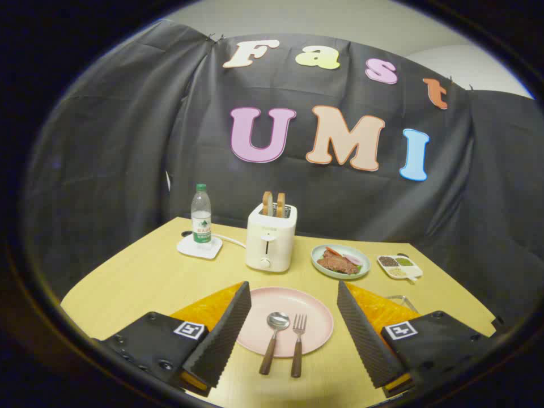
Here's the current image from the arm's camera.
> Which one is deeper in the image, the spot at pixel <338, 246> or the spot at pixel <187, 324>?
The spot at pixel <338, 246>
> Check if the spot at pixel <145, 211> is closer to camera than the spot at pixel <370, 309>.
No
> Camera distance of the spot at pixel <247, 266> (millimeters)? No need to be exact. Spell it out.
Five hundred millimetres
